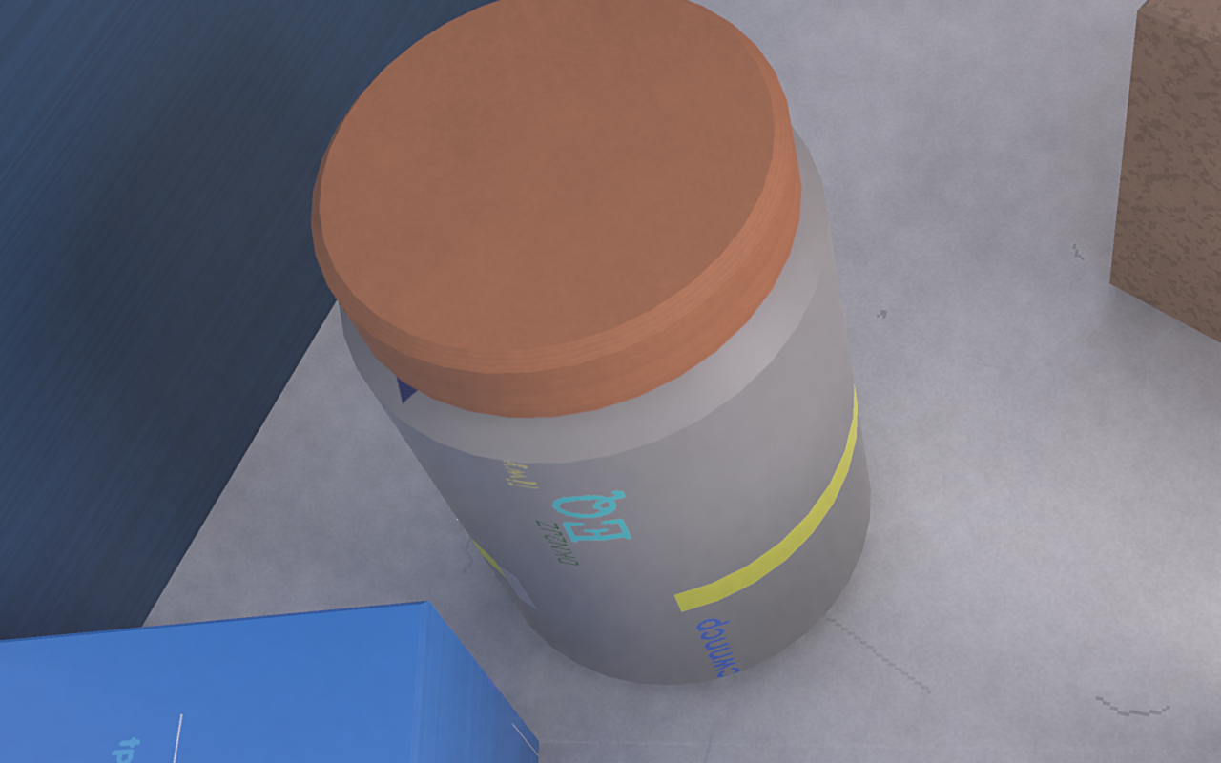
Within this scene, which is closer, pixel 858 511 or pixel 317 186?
pixel 317 186

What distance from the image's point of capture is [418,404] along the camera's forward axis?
206 mm

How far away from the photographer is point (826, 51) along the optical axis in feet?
1.135

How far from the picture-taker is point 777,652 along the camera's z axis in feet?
0.870

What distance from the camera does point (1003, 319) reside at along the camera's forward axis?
0.298 meters

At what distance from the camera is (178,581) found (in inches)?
12.13

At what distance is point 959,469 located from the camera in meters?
0.283

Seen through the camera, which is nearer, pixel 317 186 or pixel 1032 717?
pixel 317 186

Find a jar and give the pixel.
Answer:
(608, 324)

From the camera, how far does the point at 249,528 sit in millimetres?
311

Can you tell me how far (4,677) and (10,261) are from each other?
69 mm

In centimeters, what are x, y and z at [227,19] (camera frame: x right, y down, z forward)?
(-7.2, -6.8, 28.3)

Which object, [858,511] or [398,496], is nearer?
[858,511]

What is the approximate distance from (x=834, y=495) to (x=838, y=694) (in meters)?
0.043

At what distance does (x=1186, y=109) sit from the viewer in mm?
244

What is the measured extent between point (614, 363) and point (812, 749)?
0.106m

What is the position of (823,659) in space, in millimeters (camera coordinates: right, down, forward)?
(38, 50, 270)

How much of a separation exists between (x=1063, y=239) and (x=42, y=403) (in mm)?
198
